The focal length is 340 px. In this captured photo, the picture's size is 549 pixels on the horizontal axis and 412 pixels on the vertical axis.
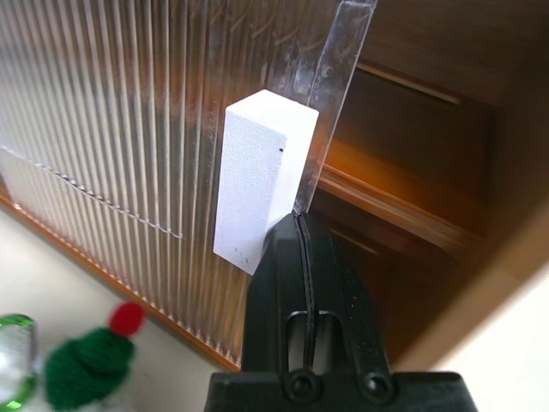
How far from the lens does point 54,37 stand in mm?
130

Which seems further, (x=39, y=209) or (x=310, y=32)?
(x=39, y=209)

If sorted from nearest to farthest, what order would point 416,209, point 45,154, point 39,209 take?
1. point 416,209
2. point 45,154
3. point 39,209

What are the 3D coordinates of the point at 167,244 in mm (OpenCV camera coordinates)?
(-49, 18, 161)

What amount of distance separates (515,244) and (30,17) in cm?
18.3

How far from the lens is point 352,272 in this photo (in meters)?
0.081

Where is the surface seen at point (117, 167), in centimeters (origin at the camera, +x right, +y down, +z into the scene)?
(-6.8, -1.7, 15.1)

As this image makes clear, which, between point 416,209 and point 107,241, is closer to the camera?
point 416,209

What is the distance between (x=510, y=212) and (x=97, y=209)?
18.2cm

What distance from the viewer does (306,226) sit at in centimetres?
9.5

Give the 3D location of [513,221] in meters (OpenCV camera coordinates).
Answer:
(0.063, 0.004, 0.087)

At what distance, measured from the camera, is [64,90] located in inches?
5.63

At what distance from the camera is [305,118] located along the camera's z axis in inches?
3.34

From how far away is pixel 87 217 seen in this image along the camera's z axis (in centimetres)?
19.2

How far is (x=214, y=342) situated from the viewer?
19.4 cm

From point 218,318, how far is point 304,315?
118 millimetres

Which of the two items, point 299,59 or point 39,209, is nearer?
point 299,59

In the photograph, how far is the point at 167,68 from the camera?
11.1 centimetres

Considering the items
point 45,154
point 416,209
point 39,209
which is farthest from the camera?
point 39,209

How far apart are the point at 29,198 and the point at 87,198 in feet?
0.336

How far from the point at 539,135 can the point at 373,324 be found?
7.9 cm

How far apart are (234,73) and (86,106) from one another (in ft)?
0.260

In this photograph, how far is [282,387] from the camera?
5.8cm
